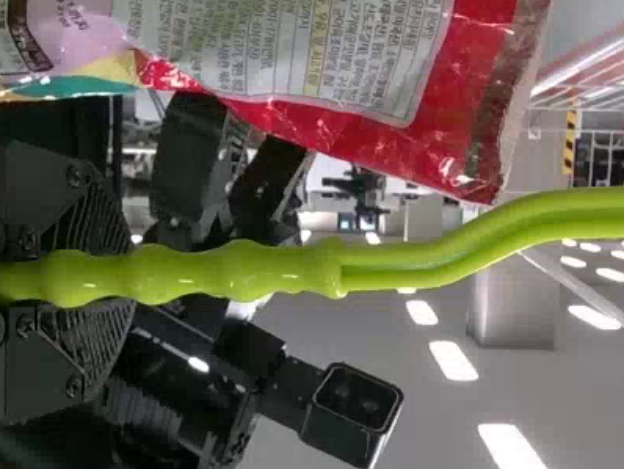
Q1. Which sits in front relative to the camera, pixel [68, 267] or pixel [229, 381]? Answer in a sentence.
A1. That would be pixel [68, 267].

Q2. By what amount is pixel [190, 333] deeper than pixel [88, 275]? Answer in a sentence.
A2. Pixel [190, 333] sits 0.204 metres further back.

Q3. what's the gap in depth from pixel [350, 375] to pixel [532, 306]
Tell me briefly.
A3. Just about 4.417 metres.

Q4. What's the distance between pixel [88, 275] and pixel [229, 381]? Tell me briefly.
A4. About 0.230 metres.

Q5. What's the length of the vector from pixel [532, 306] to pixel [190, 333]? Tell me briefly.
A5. 4.818 metres or so.

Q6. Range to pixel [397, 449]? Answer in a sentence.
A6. I'd estimate 3.192 metres.

